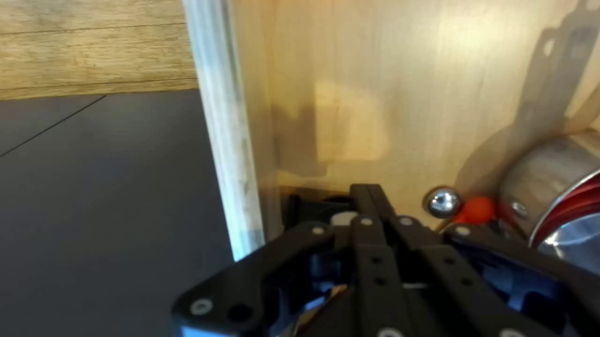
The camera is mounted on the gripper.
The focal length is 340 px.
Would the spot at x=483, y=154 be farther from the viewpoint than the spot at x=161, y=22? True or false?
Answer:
false
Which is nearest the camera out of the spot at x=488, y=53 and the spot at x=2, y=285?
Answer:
spot at x=488, y=53
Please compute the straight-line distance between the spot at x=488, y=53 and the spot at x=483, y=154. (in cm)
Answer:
5.9
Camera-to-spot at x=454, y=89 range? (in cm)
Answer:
19.0
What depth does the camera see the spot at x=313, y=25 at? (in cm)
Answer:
17.3
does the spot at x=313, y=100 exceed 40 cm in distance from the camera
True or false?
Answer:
false
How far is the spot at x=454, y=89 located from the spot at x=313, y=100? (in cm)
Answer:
7.8
